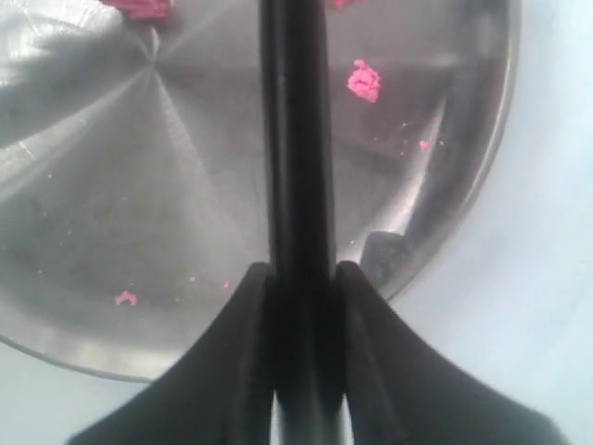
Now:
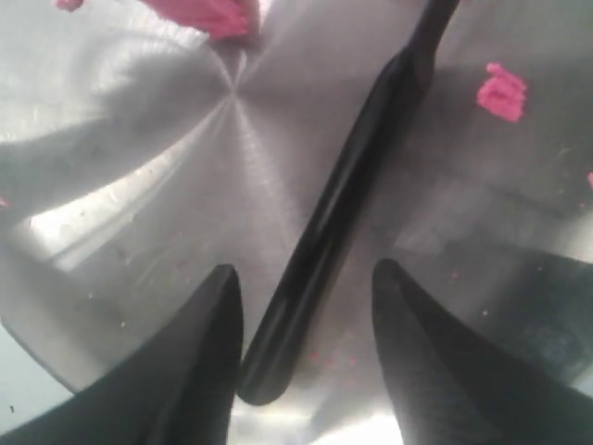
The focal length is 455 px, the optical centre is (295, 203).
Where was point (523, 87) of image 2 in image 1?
[379, 78]
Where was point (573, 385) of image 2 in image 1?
[408, 294]
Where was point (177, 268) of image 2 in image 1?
[95, 219]
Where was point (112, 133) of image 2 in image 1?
[30, 93]
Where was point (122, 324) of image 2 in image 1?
[39, 271]
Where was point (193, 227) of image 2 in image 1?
[111, 182]
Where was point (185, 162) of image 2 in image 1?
[104, 124]
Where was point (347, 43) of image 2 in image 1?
[251, 31]
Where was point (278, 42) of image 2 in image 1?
[192, 24]
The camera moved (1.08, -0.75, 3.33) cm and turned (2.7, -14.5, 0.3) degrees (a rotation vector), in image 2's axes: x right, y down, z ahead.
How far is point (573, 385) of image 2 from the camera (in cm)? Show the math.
Same point in image 1: (408, 294)
Lens distortion: small
Without the rotation = (408, 294) rotated by (-2.7, 14.5, -0.3) degrees = (544, 326)
Shift in y = 326 − 385 = -59 px
Pixels from centre = 326 − 203 = 123 px
Depth = (focal length × move down − pixels from centre × move ahead) ÷ shift = (455 × (-0.75) − 123 × 3.33) ÷ (-59) = (-341.25 − 409.59) ÷ (-59) = -750.84 ÷ (-59) = 12.7 cm
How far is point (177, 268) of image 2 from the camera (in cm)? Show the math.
Same point in image 1: (95, 219)
Lens distortion: small
Without the rotation = (95, 219) rotated by (-2.7, 14.5, -0.3) degrees = (221, 239)
Shift in x = 221 − 177 = 44 px
Pixels from centre = 221 − 295 = -74 px
Depth = (focal length × move right − pixels from centre × move ahead) ÷ shift = (455 × 1.08 − (-74) × 3.33) ÷ 44 = (491.4 − (-246.42)) ÷ 44 = 737.82 ÷ 44 = 16.8 cm
